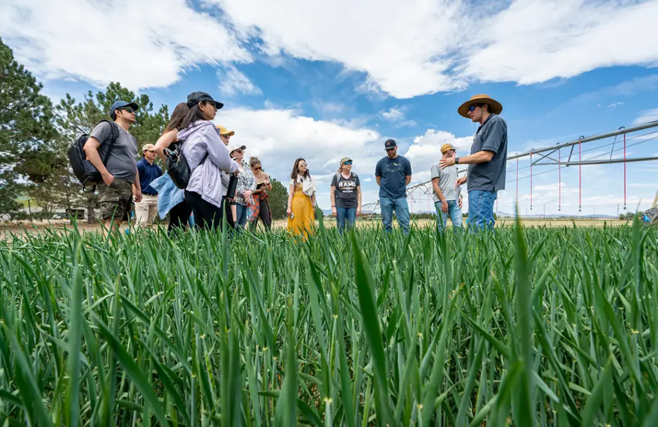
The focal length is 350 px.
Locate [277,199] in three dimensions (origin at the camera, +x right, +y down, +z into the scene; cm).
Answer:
(-437, -118, 2992)

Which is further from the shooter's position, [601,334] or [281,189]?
[281,189]

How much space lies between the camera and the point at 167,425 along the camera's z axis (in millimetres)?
338

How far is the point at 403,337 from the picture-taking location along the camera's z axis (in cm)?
56

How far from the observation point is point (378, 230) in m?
2.19

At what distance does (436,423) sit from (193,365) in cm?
36

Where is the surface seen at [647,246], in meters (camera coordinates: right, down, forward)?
(1.48, 0.15, 1.62)

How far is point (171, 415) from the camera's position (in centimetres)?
41

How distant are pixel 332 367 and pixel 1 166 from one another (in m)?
20.0

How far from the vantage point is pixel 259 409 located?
0.42 m

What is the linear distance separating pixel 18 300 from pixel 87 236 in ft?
3.94

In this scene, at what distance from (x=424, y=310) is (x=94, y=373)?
612 millimetres

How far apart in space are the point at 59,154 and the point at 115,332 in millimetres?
21699

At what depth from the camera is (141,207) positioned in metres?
4.57

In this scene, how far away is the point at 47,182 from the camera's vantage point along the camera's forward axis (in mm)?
17531

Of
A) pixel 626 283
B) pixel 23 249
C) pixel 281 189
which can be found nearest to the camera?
pixel 626 283

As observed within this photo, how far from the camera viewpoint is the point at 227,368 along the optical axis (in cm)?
27

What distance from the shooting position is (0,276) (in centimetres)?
108

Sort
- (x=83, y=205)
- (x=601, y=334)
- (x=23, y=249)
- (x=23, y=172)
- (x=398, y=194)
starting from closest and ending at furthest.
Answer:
1. (x=601, y=334)
2. (x=23, y=249)
3. (x=398, y=194)
4. (x=23, y=172)
5. (x=83, y=205)

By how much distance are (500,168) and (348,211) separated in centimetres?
326

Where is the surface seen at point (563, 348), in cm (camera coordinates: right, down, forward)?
(48, 28, 72)

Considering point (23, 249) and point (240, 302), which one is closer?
point (240, 302)
